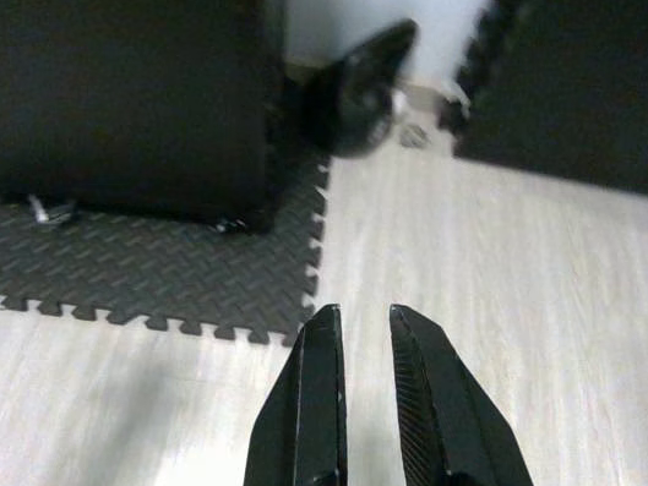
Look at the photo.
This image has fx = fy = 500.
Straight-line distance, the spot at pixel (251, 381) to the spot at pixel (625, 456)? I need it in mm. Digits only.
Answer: 574
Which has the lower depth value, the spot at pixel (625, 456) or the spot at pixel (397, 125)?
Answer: spot at pixel (625, 456)
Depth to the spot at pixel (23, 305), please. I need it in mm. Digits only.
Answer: 729
